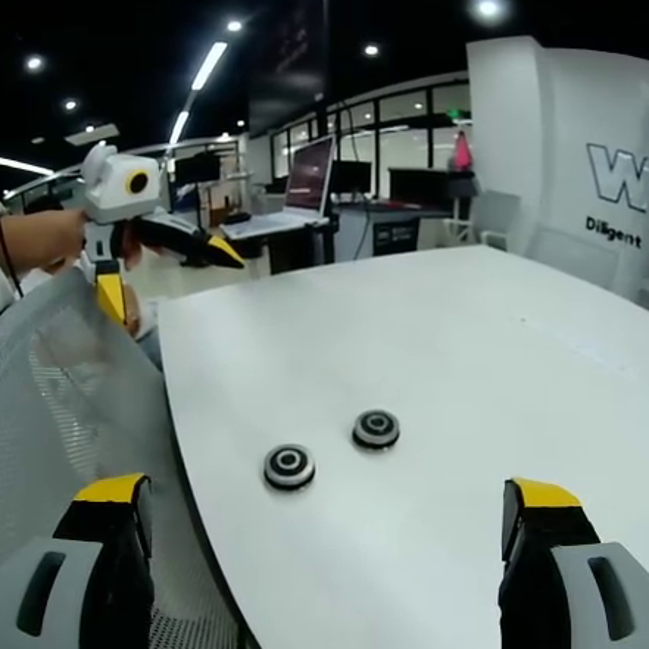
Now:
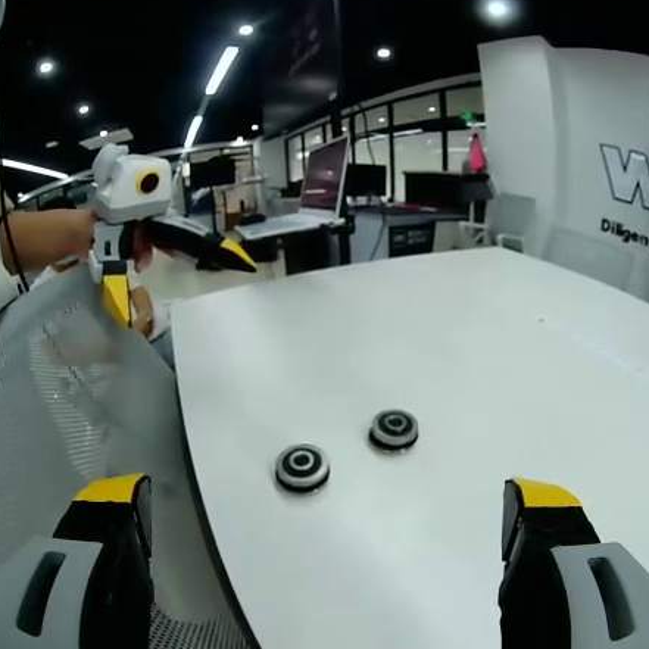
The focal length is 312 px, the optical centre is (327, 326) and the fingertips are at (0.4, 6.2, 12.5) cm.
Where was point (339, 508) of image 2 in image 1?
[325, 506]
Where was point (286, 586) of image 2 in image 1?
[277, 581]
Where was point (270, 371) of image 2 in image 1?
[254, 369]
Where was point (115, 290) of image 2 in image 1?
[109, 290]
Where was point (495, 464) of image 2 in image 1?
[482, 463]
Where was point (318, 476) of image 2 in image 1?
[304, 474]
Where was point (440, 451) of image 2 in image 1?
[423, 449]
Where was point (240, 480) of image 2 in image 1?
[230, 479]
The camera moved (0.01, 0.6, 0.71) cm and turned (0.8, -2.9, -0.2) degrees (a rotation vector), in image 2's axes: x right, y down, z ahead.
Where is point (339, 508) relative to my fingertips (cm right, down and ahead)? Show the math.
In image 1: (325, 506)
Lens distortion: too large to triangulate
Depth ≈ 20.4 cm
Right of the camera ≈ 0.9 cm
Down from the camera ≈ 13.5 cm
From the fingertips = (right, down, depth) - fingertips = (0.9, 13.5, 20.4) - (0.4, 6.2, 12.5) = (0.5, 7.3, 7.9) cm
Between the fingers? no
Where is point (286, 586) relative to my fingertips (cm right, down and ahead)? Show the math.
In image 1: (277, 581)
Lens distortion: too large to triangulate
Depth ≈ 14.6 cm
Right of the camera ≈ -2.6 cm
Down from the camera ≈ 16.5 cm
From the fingertips = (right, down, depth) - fingertips = (-2.6, 16.5, 14.6) - (0.4, 6.2, 12.5) = (-3.0, 10.3, 2.1) cm
Between the fingers? no
